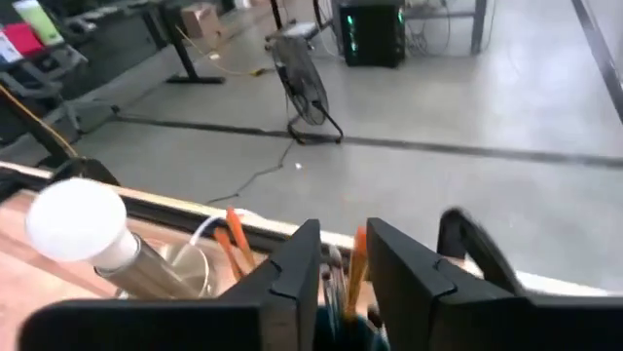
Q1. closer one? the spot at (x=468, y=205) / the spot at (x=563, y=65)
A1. the spot at (x=468, y=205)

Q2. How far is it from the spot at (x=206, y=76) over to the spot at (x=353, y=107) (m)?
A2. about 1.69 meters

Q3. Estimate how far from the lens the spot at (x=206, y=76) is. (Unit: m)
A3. about 3.08 meters

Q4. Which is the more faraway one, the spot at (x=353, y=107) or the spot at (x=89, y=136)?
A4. the spot at (x=89, y=136)

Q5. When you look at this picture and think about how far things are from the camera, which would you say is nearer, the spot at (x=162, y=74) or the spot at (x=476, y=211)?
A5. the spot at (x=476, y=211)

